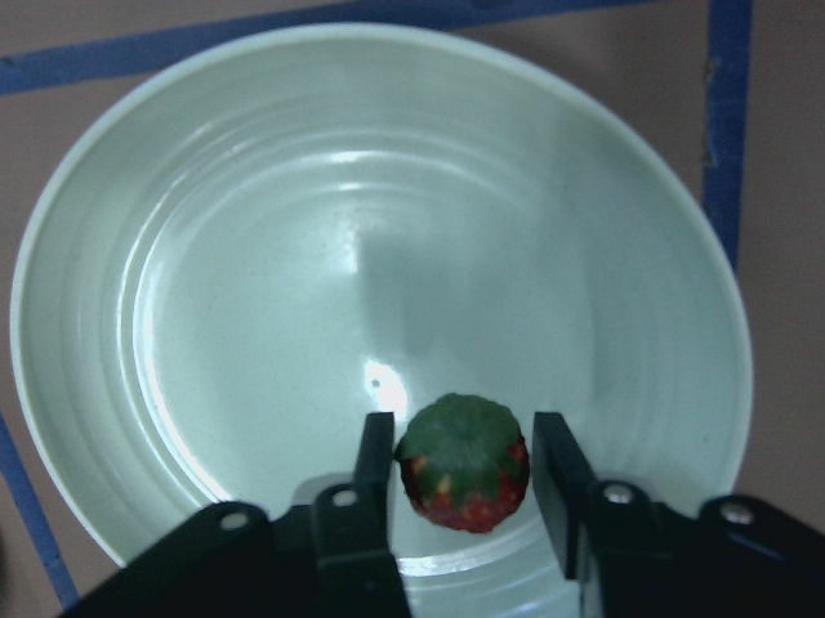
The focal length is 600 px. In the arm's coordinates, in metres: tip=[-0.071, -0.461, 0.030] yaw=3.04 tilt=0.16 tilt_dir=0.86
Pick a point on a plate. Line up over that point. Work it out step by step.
Plate: pixel (328, 224)
Going straight down, the gripper lands at: (465, 452)
Error right in the picture ≈ -0.038 m
Error up in the picture ≈ 0.056 m
Picture right, in the arm's axes = (cos(yaw), sin(yaw)) = (cos(3.04), sin(3.04)) = (-0.995, 0.101)
Picture up, in the arm's axes = (-sin(yaw), cos(yaw)) = (-0.101, -0.995)
Move = error right · picture right + error up · picture up = -0.038 · (-0.995, 0.101) + 0.056 · (-0.101, -0.995) = (0.032, -0.060) m
New position = tip + move = (-0.071, -0.461) + (0.032, -0.060) = (-0.039, -0.521) m
Distance to move = √(0.032² + (-0.060)²) = 0.068 m
Lined up before moving (within 0.02 m)? 0.068 ≥ 0.02, so no
